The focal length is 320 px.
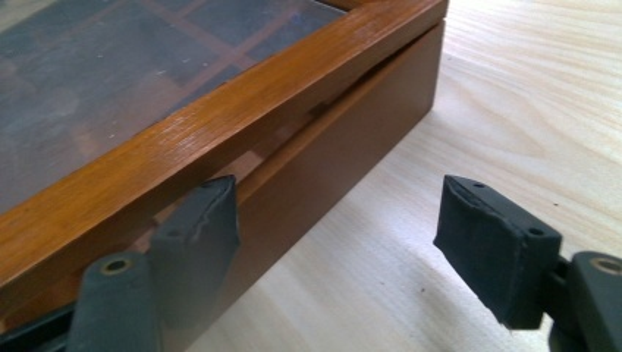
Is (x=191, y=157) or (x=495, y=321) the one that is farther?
(x=495, y=321)

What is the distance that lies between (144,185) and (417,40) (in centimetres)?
11.5

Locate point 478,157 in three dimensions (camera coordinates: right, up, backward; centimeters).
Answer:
(8.1, 0.9, -15.2)

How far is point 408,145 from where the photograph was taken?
16.3 cm

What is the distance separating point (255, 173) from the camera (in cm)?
10.9

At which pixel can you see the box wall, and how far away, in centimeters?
[345,147], 13.0 centimeters

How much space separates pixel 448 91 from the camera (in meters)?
0.177

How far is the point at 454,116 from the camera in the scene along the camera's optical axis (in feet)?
0.548

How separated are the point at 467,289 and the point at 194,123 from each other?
0.376ft

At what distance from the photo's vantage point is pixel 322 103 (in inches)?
4.52

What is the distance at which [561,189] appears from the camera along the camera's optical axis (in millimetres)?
135

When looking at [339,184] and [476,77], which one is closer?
[339,184]

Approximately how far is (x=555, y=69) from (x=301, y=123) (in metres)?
0.150

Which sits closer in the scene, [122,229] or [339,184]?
[122,229]

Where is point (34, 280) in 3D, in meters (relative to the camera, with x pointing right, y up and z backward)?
(-0.056, -0.021, -0.064)

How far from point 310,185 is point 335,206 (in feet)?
0.098

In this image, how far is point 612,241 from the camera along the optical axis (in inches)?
4.77

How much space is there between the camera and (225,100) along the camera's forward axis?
9.0cm

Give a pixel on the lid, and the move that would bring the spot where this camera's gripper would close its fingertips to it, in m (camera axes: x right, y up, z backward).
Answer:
[220, 110], offset (-0.033, 0.026, 0.025)
